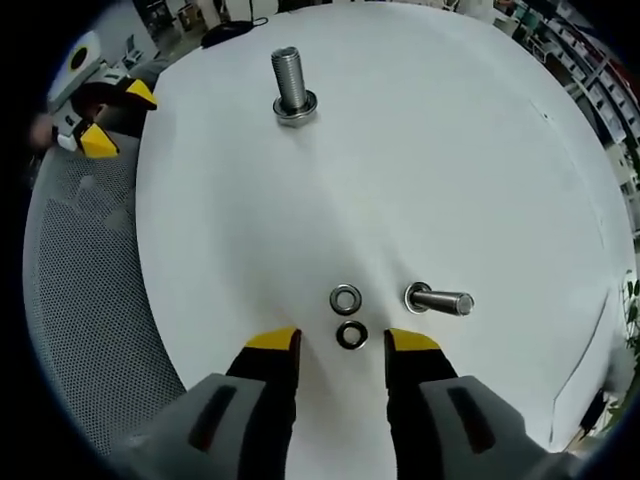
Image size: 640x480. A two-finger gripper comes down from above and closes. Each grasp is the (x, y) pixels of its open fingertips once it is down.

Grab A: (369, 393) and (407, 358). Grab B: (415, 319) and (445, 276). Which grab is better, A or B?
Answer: B

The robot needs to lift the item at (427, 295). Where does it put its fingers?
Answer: [[429, 274], [444, 320]]

